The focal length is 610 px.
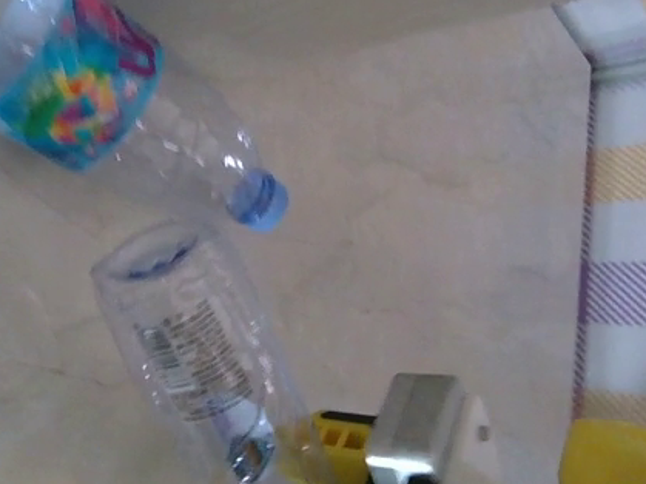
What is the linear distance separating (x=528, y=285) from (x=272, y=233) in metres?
0.409

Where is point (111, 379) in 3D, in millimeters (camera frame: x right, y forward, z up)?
(-105, 294, -69)

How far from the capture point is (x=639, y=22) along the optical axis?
0.860 m

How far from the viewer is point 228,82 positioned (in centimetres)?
36.1

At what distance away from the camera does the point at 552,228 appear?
0.767 m

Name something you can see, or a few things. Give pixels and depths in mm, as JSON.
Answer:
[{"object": "blue-labelled bottle", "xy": [60, 82], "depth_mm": 208}]

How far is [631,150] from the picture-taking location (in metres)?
0.919

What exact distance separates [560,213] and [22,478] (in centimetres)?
69.5

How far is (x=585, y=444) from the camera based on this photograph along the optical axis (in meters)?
0.093

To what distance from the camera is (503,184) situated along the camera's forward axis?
0.661 m

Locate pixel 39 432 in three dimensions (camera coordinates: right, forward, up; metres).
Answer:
(-0.129, 0.265, -0.087)

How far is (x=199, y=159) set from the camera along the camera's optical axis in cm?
29.5

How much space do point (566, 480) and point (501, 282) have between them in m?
0.567

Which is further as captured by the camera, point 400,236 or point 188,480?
point 400,236

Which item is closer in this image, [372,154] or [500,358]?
[372,154]

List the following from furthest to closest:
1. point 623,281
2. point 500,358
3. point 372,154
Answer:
point 623,281
point 500,358
point 372,154

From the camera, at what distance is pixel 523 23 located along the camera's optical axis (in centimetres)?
72.7

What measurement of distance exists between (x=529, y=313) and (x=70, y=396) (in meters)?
0.547
